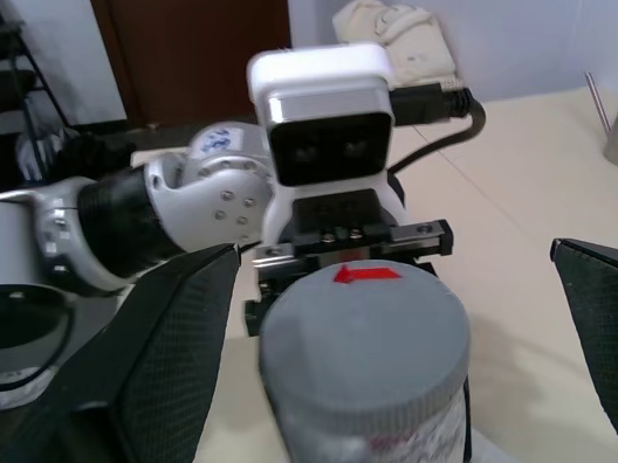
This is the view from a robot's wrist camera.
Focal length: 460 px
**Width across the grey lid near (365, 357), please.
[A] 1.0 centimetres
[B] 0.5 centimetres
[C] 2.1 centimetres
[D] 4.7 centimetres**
D

